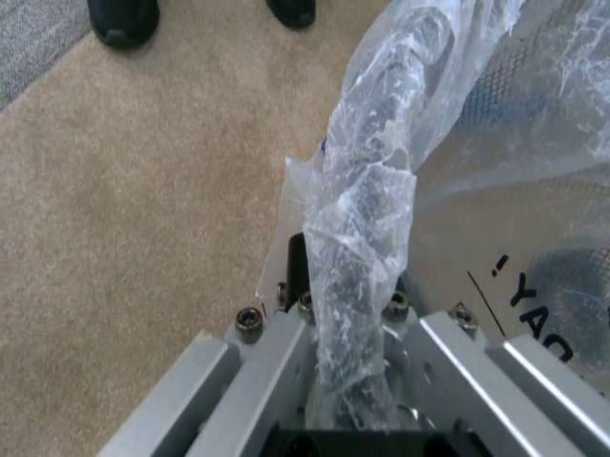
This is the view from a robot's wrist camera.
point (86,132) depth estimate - 0.410 metres
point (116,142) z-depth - 0.416 metres
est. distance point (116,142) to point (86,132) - 0.038 metres
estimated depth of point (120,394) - 0.317 metres
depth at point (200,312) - 0.366 metres
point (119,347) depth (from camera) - 0.332 metres
